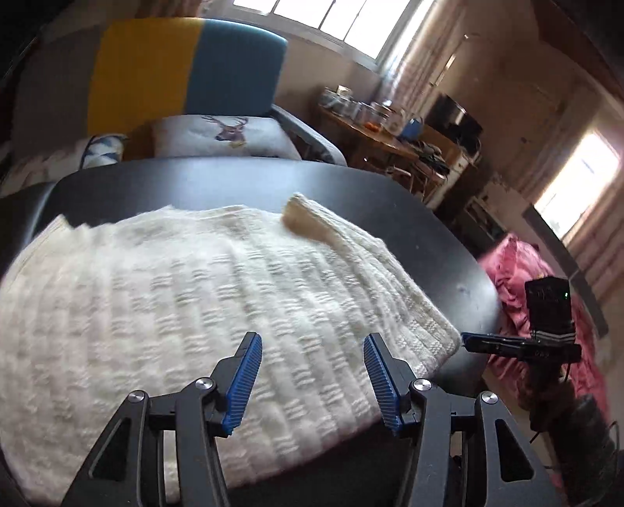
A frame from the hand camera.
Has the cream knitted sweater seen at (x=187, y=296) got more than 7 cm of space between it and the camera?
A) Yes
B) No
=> A
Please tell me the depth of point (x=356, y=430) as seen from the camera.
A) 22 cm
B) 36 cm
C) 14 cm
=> C
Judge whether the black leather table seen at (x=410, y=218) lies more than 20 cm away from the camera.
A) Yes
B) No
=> A
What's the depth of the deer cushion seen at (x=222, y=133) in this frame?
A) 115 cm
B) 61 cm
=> B
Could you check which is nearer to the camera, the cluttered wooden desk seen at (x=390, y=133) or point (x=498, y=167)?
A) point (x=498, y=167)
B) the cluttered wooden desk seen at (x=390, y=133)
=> B
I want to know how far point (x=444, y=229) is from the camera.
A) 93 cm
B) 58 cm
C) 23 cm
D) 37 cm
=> B
